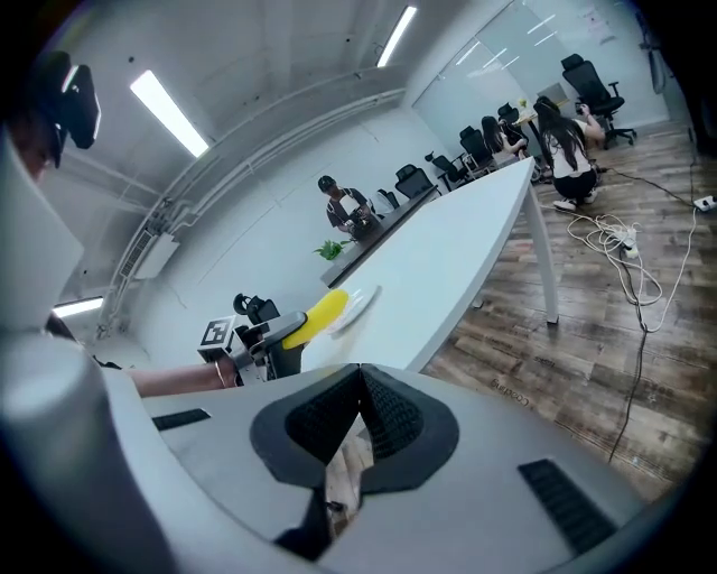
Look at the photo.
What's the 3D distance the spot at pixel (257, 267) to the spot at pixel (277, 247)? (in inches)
Straight-line distance, the spot at pixel (257, 267) to the spot at pixel (277, 247): 20in.
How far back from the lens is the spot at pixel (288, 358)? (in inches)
In this image, the depth of the spot at pixel (288, 358) is roughly 11in.
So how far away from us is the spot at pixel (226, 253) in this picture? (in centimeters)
The camera sees the spot at pixel (226, 253) at a depth of 252cm.
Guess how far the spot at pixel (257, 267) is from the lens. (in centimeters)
The distance from the camera to the spot at pixel (257, 267) is 268cm.
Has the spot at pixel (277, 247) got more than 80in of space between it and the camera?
Yes
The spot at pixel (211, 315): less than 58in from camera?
No
